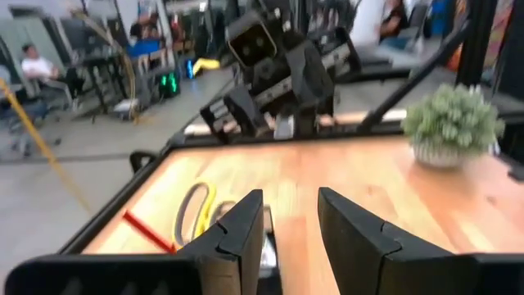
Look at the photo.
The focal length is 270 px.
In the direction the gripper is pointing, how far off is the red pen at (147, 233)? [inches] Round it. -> About 4 in
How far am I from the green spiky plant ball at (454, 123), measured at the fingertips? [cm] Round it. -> About 45 cm
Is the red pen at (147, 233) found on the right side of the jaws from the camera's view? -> No
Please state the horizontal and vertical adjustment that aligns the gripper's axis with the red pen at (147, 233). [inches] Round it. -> Left: 4 in and down: 4 in
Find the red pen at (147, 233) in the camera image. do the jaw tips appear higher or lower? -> Higher
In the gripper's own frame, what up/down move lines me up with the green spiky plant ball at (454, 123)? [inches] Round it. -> Down: 2 in
